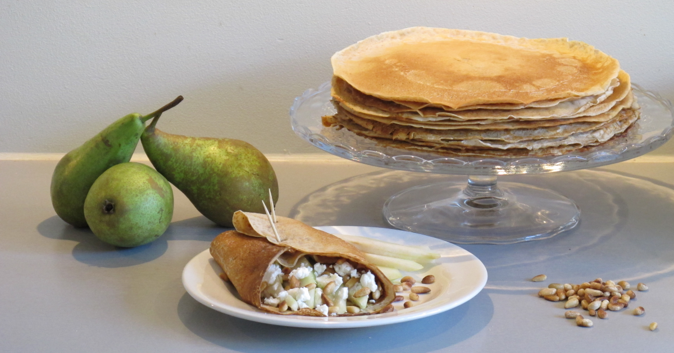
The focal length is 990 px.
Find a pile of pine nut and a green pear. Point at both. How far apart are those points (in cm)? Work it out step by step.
Pile of pine nut: at (593, 298), depth ~ 62.4 cm
Green pear: at (213, 172), depth ~ 74.1 cm
Gap across the image ~ 26.5 cm
Depth gap = 74.1 - 62.4 = 11.7 cm
Total distance = sqrt(gap across the image**2 + depth gap**2) = sqrt(26.5**2 + 11.7**2) = 29.0 cm
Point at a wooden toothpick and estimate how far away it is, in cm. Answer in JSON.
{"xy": [272, 222], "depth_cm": 61.7}
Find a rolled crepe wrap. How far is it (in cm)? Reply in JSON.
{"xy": [291, 247], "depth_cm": 60.7}
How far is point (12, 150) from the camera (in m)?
0.997
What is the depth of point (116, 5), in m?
0.939
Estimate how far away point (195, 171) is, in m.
0.742
